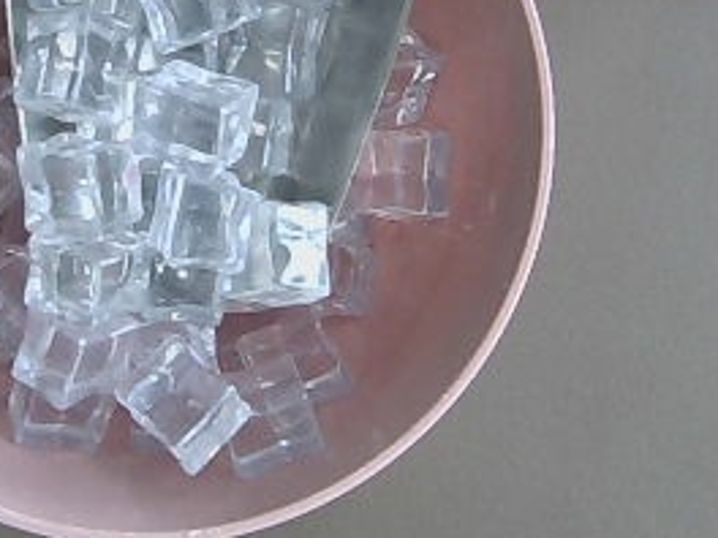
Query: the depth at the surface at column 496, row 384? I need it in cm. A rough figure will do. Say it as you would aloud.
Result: forty-three centimetres
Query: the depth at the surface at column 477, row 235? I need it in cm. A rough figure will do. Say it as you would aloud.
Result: thirty-five centimetres
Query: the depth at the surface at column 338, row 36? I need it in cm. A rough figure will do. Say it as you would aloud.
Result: thirty-one centimetres
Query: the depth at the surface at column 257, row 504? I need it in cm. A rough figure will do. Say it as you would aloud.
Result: thirty-two centimetres
